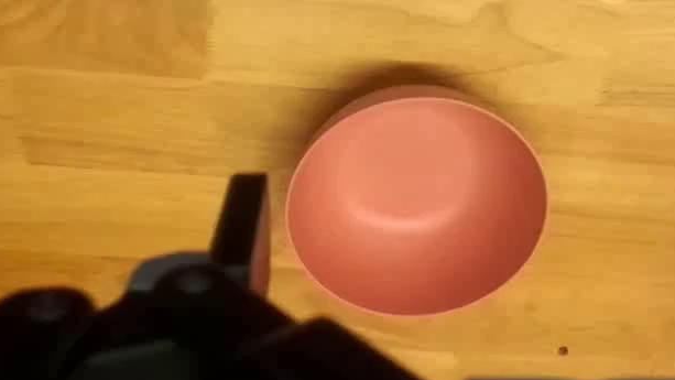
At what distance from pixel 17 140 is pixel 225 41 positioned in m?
0.168

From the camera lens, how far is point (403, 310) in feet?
1.942

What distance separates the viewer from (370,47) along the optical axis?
1.741 feet

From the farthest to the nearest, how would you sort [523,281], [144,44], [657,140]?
[523,281]
[657,140]
[144,44]

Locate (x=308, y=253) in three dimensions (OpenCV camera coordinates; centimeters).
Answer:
(-1.9, 4.3, 55.3)

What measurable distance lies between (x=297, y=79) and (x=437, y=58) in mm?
95

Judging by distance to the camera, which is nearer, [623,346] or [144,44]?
[144,44]

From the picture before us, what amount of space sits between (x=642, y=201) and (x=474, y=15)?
0.641 ft

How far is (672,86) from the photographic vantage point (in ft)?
1.793

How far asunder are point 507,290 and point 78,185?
1.092 ft

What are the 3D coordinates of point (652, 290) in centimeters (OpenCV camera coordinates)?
(24.5, 7.7, 63.9)

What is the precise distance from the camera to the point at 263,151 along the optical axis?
571 mm

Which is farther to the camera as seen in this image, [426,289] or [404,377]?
[426,289]

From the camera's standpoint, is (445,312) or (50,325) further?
(445,312)

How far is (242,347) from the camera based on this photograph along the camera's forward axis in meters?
0.097

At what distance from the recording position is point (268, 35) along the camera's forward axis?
52.6 cm

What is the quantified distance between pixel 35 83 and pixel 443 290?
1.056 feet

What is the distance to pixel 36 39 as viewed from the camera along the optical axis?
1.727 ft

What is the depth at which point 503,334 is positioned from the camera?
66.2cm

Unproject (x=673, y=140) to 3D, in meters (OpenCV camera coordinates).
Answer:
(0.236, -0.035, 0.568)

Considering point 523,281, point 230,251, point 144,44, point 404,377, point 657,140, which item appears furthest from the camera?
point 523,281

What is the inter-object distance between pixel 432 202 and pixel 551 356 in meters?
0.183

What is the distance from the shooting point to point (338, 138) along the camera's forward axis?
55.5cm
